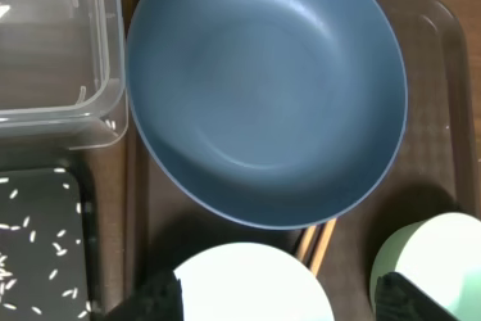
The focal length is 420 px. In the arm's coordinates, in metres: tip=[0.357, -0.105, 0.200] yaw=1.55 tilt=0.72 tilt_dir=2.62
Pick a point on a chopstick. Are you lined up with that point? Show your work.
Chopstick: at (304, 247)
Where the gripper would land if lowered vertically: (156, 241)
Offset right in the image ~ 0.109 m
Offset up in the image ~ -0.006 m
Image right, in the arm's axes = (cos(yaw), sin(yaw)) = (cos(1.55), sin(1.55)) = (0.021, 1.000)
Image up, in the arm's axes = (-sin(yaw), cos(yaw)) = (-1.000, 0.021)
Move = offset right * image right + offset up * image up = 0.109 * (0.021, 1.000) + (-0.006) * (-1.000, 0.021) = (0.008, 0.109) m
Goal = tip + move = (0.357, -0.105) + (0.008, 0.109) = (0.365, 0.004) m
Length of the move = sqrt(0.008**2 + 0.109**2) = 0.109 m
Lined up (within 0.02 m)? 0.109 >= 0.02, so no
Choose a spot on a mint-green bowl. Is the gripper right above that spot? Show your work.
Mint-green bowl: at (444, 251)
Where the gripper would land if lowered vertically: (156, 241)
Offset right in the image ~ 0.241 m
Offset up in the image ~ -0.011 m
Image right, in the arm's axes = (cos(yaw), sin(yaw)) = (cos(1.55), sin(1.55)) = (0.021, 1.000)
Image up, in the arm's axes = (-sin(yaw), cos(yaw)) = (-1.000, 0.021)
Move = offset right * image right + offset up * image up = 0.241 * (0.021, 1.000) + (-0.011) * (-1.000, 0.021) = (0.016, 0.241) m
Goal = tip + move = (0.357, -0.105) + (0.016, 0.241) = (0.373, 0.136) m
Length of the move = sqrt(0.016**2 + 0.241**2) = 0.242 m
Lined up (within 0.02 m)? 0.242 >= 0.02, so no
